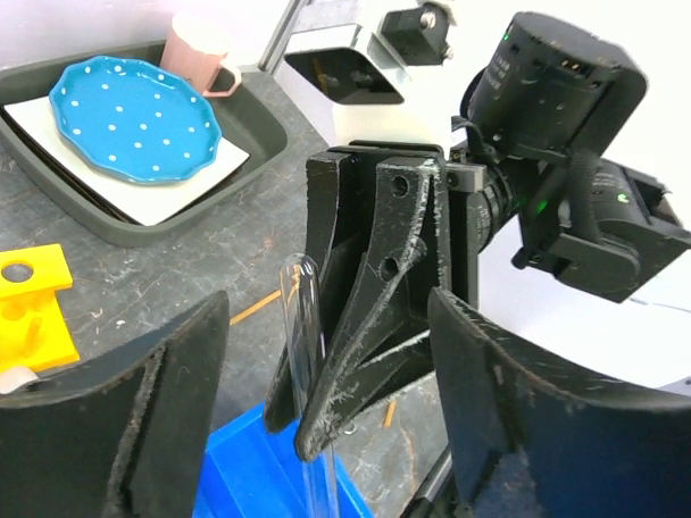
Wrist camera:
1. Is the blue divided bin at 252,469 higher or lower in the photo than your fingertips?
lower
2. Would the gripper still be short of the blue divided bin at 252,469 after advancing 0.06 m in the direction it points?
no
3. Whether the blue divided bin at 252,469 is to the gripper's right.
no
